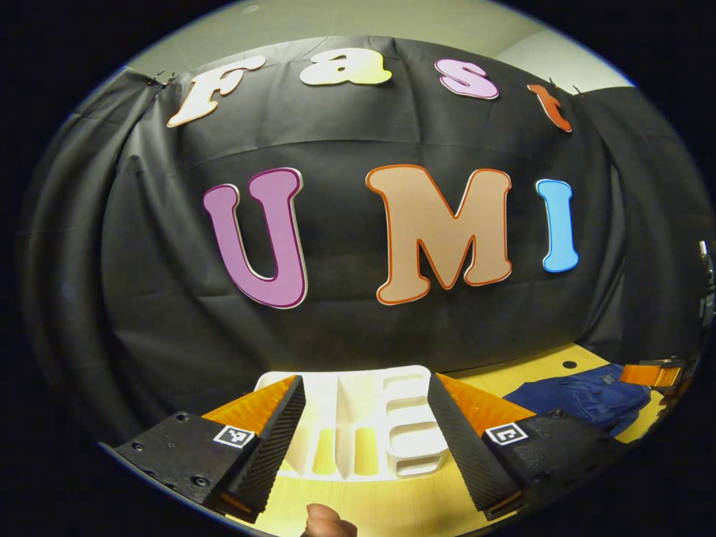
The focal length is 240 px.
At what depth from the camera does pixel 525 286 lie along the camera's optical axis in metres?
0.520

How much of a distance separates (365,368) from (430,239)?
39.7cm

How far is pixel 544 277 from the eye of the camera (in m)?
0.518

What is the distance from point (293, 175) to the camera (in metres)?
0.330

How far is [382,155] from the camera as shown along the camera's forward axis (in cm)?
45.9

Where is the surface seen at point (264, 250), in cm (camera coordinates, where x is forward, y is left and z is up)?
(47.6, 19.8, 4.4)

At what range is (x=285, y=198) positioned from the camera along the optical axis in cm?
34.6

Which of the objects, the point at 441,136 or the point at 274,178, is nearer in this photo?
the point at 274,178

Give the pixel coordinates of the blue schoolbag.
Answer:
(582, 398)

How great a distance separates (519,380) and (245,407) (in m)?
0.754

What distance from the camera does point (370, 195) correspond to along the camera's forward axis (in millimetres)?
464

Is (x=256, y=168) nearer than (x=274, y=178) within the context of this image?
No

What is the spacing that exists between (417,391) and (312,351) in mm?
294

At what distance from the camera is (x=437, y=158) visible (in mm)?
457

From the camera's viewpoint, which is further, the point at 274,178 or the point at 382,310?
the point at 382,310

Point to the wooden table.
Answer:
[403, 507]

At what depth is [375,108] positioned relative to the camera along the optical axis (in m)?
0.449

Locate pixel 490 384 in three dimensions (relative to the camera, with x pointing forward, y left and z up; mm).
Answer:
(544, -386, -385)

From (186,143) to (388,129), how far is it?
54.7 centimetres

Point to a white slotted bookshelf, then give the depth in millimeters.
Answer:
(357, 425), 437 millimeters
